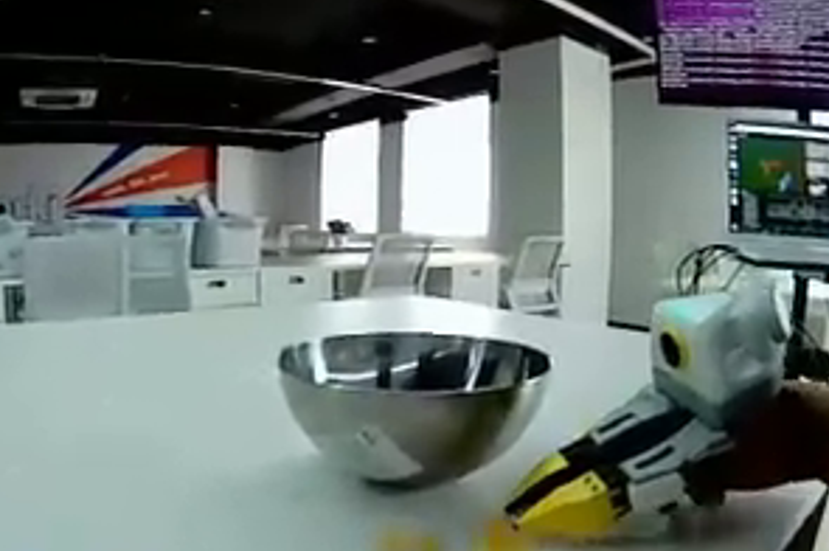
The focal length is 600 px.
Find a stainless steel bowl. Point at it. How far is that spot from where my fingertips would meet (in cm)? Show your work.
Where the fingertips would meet: at (396, 529), depth ≈ 12.4 cm
Stainless steel bowl: at (408, 409), depth ≈ 33.8 cm
Forward = object depth - fingertip depth = 33.8 - 12.4 = 21.4 cm
Right of the fingertips ≈ 0.3 cm
Down from the fingertips ≈ 1.2 cm
Total distance = √(forward² + right² + down²) = √(21.4² + 0.3² + 1.2²) = 21.4 cm
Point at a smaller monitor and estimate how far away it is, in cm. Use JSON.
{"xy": [802, 184], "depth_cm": 95.0}
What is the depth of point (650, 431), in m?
0.35
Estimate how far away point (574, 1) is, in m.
3.95
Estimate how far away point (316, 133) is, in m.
6.20
